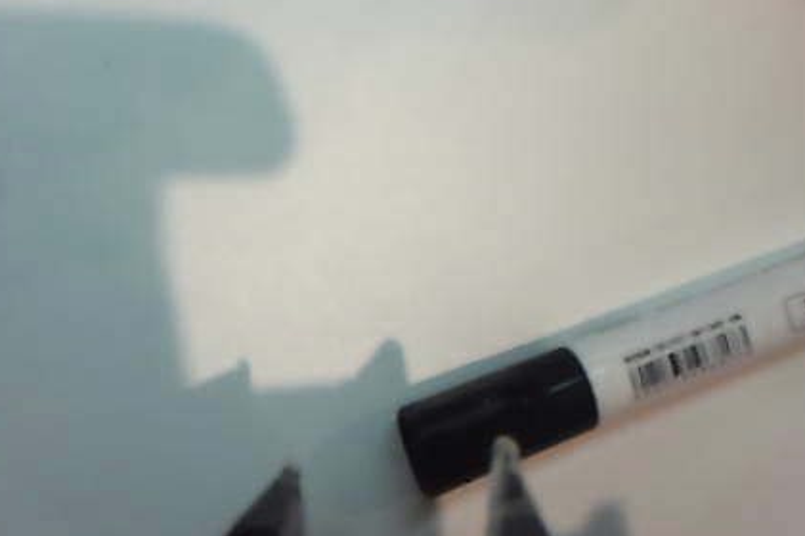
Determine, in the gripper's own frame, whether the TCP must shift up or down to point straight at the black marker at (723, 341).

down

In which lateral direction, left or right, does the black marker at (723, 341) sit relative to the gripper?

right

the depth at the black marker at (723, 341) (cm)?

15.2

